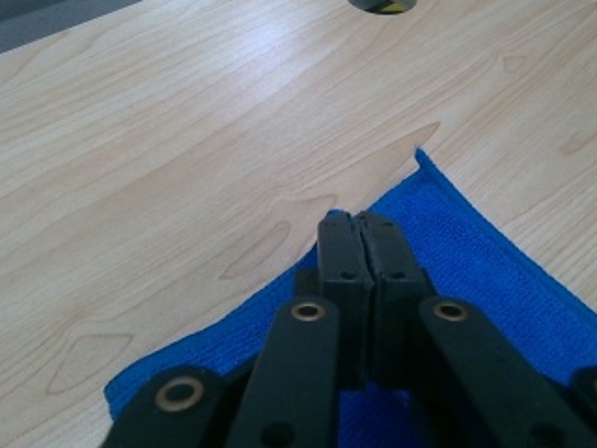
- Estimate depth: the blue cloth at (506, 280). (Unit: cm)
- 15.8 centimetres
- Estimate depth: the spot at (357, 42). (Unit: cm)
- 23.9 centimetres
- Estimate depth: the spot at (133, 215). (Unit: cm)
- 17.6 centimetres
